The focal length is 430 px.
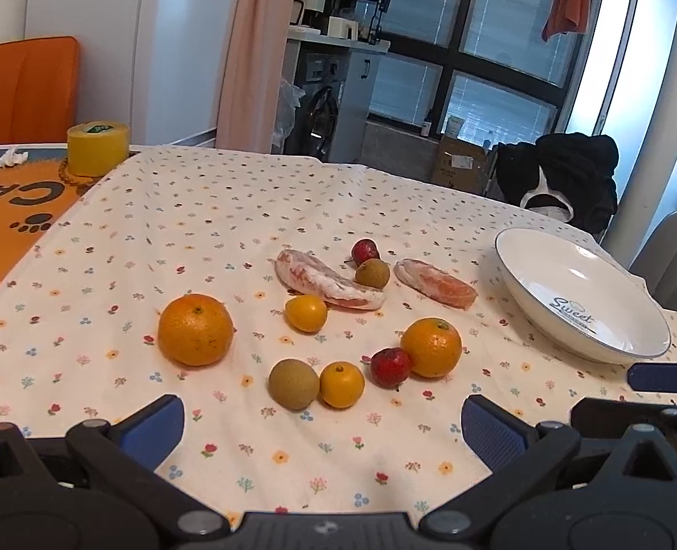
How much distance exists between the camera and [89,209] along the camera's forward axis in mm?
337

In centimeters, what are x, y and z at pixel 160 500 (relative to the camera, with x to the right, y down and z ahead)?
(-3.1, 3.9, 6.1)

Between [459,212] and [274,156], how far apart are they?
266 mm

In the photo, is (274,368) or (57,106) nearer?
(274,368)

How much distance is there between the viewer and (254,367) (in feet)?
0.79

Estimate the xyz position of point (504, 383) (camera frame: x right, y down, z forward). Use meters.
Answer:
(0.117, 0.075, 0.275)

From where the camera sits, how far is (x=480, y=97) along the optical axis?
2.62 m

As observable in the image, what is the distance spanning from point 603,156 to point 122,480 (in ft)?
5.04

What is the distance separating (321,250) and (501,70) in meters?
2.71

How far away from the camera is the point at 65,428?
17.0 cm

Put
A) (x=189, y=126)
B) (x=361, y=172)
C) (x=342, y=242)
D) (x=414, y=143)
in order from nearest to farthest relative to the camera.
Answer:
(x=342, y=242) < (x=361, y=172) < (x=189, y=126) < (x=414, y=143)

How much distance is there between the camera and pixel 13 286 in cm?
23.8

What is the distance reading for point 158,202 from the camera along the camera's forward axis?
0.39 metres

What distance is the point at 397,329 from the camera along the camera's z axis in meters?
0.30

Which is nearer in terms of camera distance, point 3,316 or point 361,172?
point 3,316

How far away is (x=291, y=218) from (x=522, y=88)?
268.3 cm

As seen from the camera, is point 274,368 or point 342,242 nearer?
point 274,368

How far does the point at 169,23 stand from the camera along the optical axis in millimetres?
812

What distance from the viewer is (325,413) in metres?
0.22

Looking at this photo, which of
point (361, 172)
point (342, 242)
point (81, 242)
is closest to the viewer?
point (81, 242)

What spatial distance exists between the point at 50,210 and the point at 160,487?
39.7cm

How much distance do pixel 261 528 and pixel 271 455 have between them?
14.9cm

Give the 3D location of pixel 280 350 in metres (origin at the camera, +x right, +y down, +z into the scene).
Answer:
(-0.035, 0.046, 0.258)
